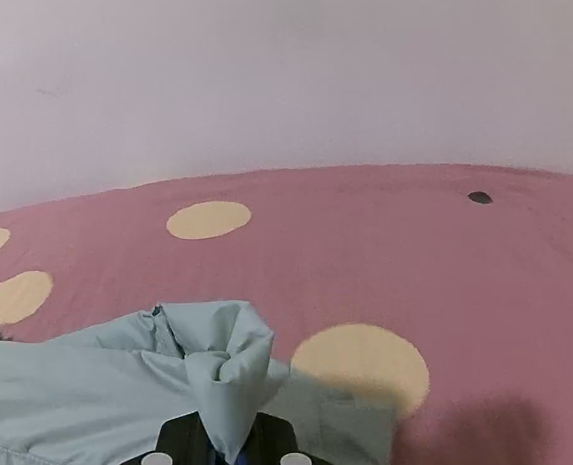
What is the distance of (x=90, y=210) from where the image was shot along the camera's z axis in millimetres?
582

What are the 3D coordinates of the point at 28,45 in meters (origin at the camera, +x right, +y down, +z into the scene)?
(-0.430, -0.358, 0.524)

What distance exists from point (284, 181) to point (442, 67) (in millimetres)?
339

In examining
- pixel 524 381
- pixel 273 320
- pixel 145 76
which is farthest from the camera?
pixel 145 76

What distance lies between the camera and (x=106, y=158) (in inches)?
25.23

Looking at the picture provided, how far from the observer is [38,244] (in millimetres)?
505

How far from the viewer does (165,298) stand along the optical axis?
38.0 centimetres

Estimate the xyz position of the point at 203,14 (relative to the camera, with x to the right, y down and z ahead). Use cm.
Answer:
(-11.4, -34.8, 53.8)

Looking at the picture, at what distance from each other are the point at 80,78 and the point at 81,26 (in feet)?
0.316

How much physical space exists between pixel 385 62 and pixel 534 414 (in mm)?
535

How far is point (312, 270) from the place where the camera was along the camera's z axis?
40.8cm

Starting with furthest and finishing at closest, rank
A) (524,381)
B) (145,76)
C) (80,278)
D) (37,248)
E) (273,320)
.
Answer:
(145,76) → (37,248) → (80,278) → (273,320) → (524,381)

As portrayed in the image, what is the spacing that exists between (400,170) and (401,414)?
44.5 cm

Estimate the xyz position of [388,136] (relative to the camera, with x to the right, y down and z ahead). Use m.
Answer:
(0.175, -0.165, 0.638)

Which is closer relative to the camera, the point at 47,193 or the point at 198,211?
the point at 198,211

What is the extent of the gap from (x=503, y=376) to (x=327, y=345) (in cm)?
15.7

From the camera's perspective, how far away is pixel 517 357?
0.945ft

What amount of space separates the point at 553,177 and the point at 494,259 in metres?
0.371

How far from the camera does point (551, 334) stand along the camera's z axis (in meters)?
0.307

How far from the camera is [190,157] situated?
0.648 meters

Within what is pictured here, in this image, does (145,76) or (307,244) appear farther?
(145,76)

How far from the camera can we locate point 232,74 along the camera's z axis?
0.588 metres

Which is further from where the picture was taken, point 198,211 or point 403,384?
point 198,211
